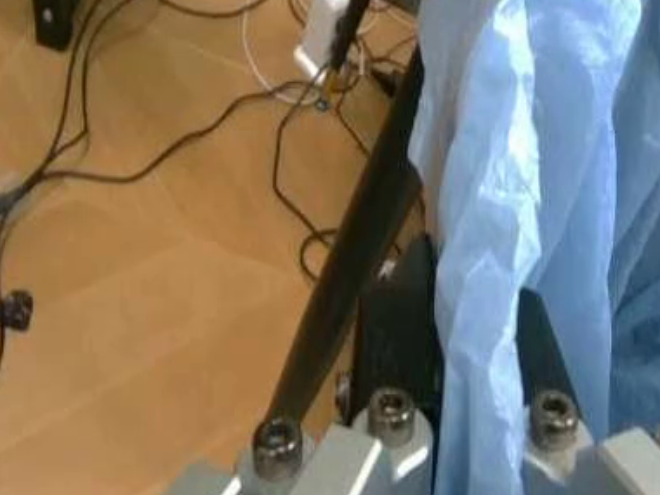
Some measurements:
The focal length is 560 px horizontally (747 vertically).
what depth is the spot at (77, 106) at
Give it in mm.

It's 1113 millimeters away.

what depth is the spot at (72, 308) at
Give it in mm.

It's 916 millimeters away.

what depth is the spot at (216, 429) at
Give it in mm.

It's 878 millimeters away.

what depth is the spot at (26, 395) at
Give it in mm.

It's 836 millimeters away.

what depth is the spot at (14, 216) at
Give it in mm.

It's 968 millimeters away.

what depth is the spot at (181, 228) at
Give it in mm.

It's 1040 millimeters away.

